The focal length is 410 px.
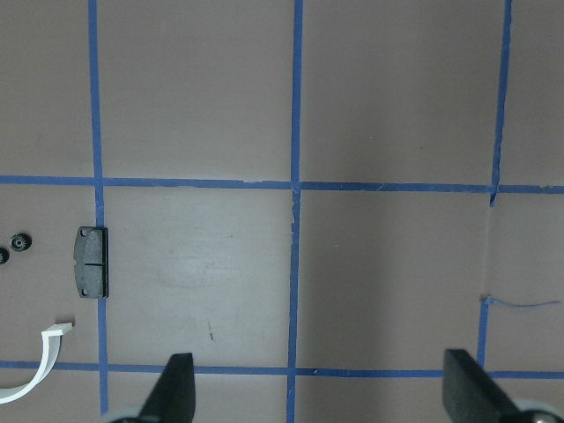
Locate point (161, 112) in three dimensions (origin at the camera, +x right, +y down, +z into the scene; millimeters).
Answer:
(-147, -121, 490)

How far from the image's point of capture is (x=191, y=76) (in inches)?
19.12

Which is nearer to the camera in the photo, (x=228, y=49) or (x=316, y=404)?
(x=228, y=49)

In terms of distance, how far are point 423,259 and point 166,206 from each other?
1.063ft

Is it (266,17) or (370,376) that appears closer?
(266,17)

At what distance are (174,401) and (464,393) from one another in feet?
0.29

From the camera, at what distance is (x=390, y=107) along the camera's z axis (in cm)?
48.9

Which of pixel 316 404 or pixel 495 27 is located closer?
pixel 495 27

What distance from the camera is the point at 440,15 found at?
1.566 ft

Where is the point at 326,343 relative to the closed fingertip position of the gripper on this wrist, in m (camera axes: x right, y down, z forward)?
(0.041, 0.108, 0.360)

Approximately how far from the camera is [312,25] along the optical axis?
0.48 metres

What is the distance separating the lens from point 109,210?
503 mm

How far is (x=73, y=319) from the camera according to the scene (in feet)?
1.70

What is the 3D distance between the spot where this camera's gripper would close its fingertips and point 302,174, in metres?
0.35

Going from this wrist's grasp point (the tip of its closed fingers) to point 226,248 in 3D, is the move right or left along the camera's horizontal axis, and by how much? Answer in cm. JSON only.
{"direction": "left", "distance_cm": 8.5}

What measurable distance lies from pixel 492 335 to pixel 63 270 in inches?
21.52

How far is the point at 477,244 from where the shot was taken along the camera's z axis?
1.663 feet

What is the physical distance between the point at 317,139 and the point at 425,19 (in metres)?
0.19

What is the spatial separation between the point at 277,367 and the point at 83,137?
0.37 meters

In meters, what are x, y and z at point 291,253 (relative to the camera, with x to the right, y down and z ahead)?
(0.009, 0.050, 0.508)

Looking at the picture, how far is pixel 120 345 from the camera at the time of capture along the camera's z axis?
1.709ft

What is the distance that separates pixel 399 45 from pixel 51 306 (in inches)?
21.03

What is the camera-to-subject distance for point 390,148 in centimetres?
49.4

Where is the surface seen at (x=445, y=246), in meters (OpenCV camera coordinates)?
(0.200, 0.041, 0.507)

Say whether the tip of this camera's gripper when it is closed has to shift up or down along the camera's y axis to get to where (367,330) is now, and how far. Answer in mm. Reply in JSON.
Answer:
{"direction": "down", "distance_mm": 91}
